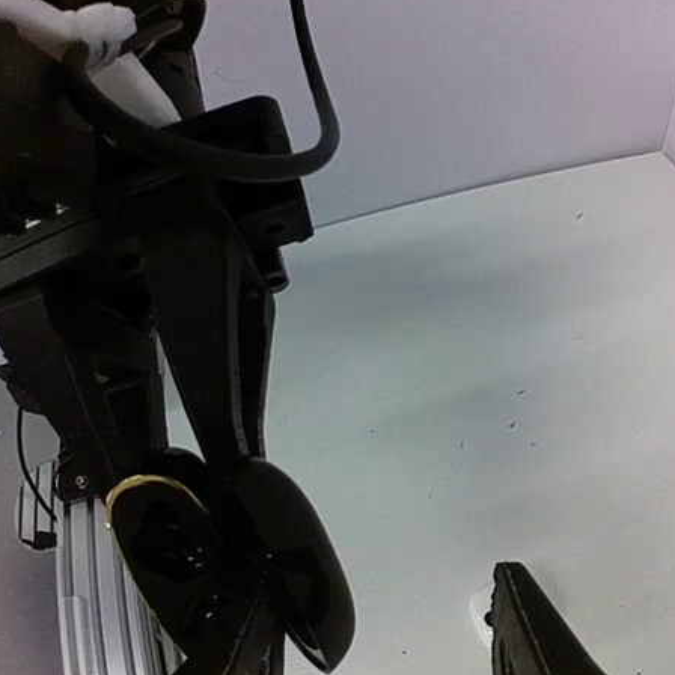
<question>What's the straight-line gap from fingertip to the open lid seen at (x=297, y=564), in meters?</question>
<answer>0.019 m.</answer>
